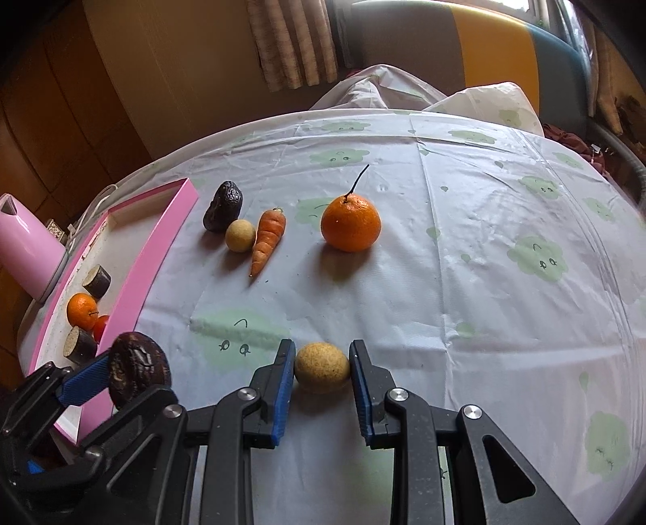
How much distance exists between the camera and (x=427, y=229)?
0.171 m

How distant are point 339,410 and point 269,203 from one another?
189mm

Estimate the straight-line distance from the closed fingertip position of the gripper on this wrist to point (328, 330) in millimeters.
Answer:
14

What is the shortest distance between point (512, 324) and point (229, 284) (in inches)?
7.63

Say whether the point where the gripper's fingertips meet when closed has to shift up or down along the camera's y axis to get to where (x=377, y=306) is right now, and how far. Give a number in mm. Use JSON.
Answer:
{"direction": "up", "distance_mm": 22}

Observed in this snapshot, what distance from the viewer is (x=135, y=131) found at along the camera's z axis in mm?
1102

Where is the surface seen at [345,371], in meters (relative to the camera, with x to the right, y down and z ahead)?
(0.011, 0.041, 0.109)

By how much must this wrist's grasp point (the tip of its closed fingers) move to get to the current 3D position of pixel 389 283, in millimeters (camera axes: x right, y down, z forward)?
(41, -36, 21)

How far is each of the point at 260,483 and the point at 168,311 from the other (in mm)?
143

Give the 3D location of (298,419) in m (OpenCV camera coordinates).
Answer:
(-0.011, 0.070, 0.111)

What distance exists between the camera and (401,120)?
29.7cm

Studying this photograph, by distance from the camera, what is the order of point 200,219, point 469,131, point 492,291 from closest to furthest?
point 492,291
point 200,219
point 469,131

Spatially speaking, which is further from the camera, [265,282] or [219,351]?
[265,282]

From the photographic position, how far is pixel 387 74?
491 mm

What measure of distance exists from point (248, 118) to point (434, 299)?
4.382 ft

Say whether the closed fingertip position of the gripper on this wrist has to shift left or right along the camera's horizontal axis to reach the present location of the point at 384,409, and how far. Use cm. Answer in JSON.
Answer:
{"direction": "right", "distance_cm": 2.0}

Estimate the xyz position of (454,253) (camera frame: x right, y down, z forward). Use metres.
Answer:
(0.092, -0.019, 0.153)

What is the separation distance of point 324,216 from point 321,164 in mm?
120

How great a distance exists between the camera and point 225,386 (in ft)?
0.421

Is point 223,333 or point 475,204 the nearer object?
point 223,333

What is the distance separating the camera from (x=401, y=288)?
0.147 meters

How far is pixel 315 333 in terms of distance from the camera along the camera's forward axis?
0.459 ft

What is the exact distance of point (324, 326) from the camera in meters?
0.142

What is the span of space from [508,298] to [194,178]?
388 millimetres

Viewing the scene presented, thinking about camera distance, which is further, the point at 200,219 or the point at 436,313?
the point at 200,219

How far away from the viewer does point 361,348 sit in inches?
4.40

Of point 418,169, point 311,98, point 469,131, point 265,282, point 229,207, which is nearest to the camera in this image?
point 265,282
